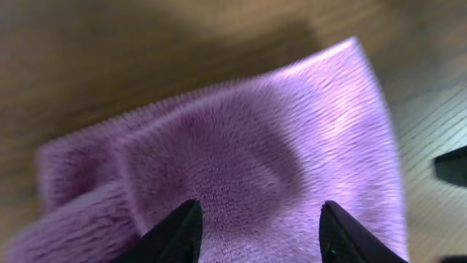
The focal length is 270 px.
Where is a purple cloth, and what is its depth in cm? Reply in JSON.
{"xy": [269, 144], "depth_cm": 12.8}
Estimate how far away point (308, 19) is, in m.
0.162
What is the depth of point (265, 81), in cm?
13.2
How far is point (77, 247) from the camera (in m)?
0.101
